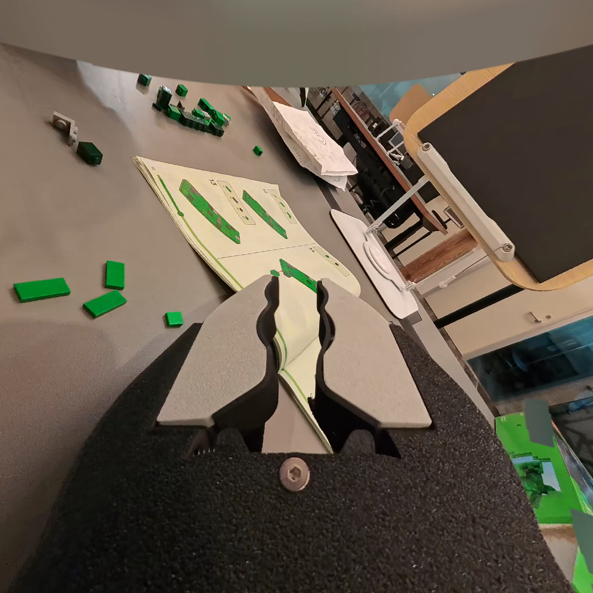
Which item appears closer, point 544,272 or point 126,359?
point 126,359

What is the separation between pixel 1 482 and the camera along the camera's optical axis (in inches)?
3.08

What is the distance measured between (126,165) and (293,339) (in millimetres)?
172

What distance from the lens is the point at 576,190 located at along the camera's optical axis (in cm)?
32.6

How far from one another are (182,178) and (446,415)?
0.240m

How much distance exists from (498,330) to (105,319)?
397.3 centimetres

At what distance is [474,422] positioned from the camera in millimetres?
62

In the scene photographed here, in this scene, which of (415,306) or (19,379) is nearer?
(19,379)

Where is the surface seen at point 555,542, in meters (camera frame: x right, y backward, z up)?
(0.248, -0.239, -0.235)

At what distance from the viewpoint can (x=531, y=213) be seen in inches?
13.42

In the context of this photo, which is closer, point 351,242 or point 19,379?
point 19,379

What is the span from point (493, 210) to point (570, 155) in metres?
0.105

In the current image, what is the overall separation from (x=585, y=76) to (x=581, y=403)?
3.562m

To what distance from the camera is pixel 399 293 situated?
46.7 centimetres

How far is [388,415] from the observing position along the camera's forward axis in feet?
0.208

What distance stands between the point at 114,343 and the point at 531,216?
47.5cm

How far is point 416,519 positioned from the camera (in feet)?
0.142

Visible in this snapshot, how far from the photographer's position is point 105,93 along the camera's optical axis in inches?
8.21

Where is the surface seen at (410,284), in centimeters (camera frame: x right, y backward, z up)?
(21.1, -46.7, 2.2)

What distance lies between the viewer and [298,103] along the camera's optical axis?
2.139 ft

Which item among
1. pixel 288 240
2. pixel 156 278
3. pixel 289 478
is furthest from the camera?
pixel 288 240

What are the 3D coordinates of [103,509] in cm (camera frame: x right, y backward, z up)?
(-3.6, -4.7, -4.0)

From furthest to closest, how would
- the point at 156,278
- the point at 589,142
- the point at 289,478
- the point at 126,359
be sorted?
1. the point at 589,142
2. the point at 156,278
3. the point at 126,359
4. the point at 289,478
